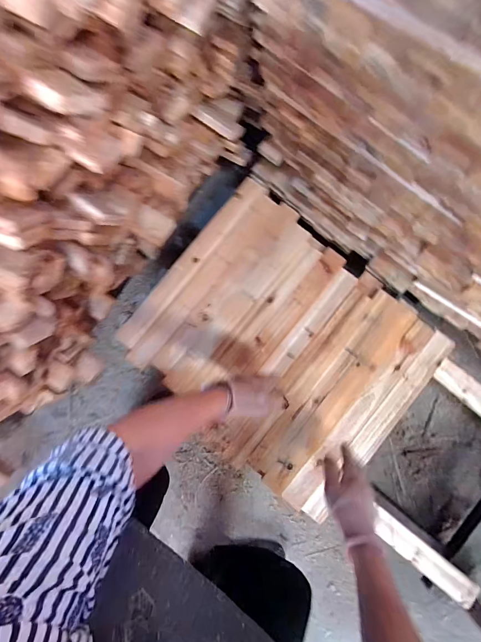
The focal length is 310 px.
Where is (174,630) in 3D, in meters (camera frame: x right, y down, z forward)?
(-0.079, 0.369, 0.374)

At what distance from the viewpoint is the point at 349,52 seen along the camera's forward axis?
0.378 meters

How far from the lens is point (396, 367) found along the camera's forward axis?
28.22 inches

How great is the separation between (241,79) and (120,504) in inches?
30.78

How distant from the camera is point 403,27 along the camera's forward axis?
330 mm

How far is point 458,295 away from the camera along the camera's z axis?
65.4 centimetres

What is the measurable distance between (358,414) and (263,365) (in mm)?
239

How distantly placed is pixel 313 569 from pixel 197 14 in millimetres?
1174

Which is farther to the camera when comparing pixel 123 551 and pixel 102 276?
pixel 102 276

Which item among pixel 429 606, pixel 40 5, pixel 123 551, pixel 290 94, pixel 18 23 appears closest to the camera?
pixel 40 5

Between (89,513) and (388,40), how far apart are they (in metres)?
0.545

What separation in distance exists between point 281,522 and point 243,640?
1.529 ft

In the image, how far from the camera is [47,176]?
40.1 cm

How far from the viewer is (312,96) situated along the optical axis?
1.637 ft

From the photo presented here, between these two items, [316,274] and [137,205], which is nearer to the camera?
[137,205]

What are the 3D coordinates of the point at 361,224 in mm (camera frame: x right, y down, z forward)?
(266, -212, 692)

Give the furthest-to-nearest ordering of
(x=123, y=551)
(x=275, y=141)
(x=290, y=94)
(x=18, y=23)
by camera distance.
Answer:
(x=275, y=141) > (x=290, y=94) > (x=123, y=551) > (x=18, y=23)

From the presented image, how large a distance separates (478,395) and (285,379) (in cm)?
45.3

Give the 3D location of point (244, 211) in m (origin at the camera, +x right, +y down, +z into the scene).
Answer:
(0.009, -0.264, 0.757)

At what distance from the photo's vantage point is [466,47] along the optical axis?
312 millimetres

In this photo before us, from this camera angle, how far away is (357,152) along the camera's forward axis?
540 millimetres

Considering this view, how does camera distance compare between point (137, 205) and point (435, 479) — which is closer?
point (137, 205)

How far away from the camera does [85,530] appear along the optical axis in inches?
8.71
